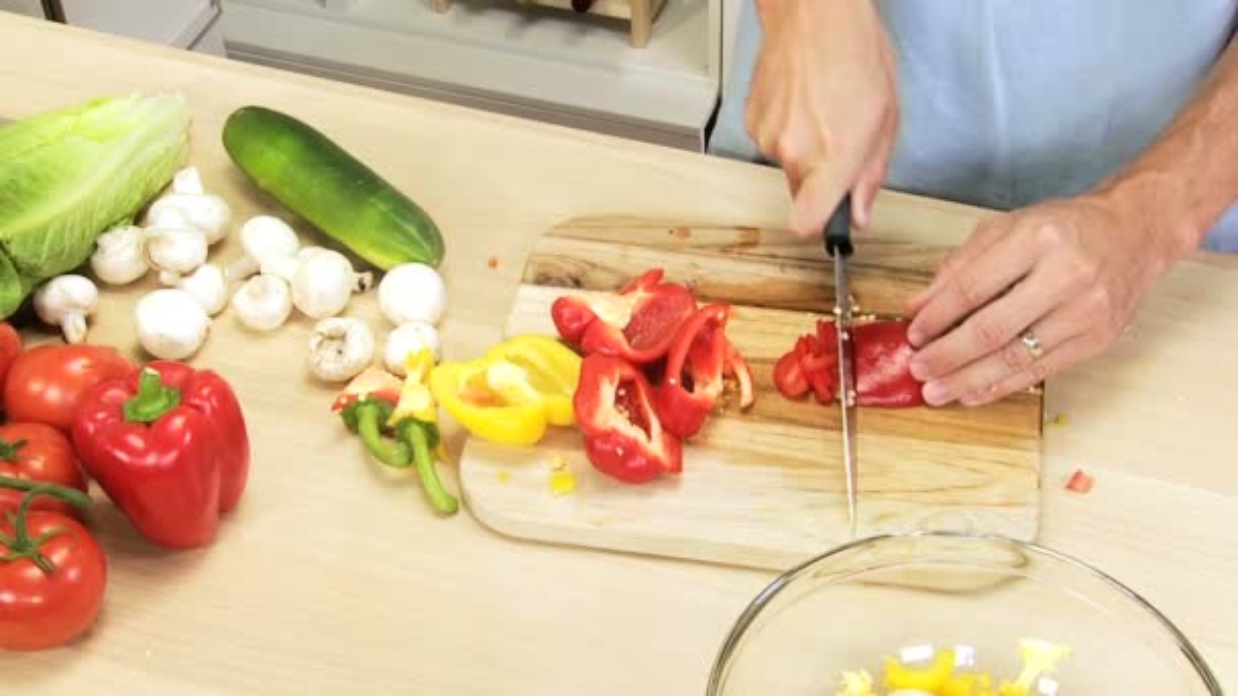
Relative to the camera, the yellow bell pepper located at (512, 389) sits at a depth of 4.7 feet.
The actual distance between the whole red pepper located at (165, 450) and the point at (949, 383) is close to 1.6 feet.
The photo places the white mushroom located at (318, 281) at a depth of 5.0 feet.
